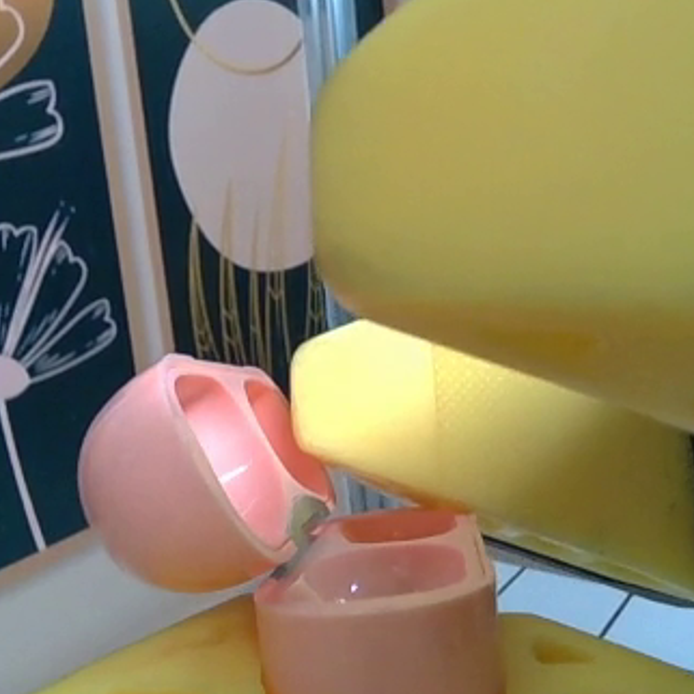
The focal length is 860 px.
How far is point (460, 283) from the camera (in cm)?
4.4
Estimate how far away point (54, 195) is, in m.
0.62
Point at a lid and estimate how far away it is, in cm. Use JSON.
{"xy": [197, 473], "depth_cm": 6.9}
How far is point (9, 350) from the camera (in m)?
0.60
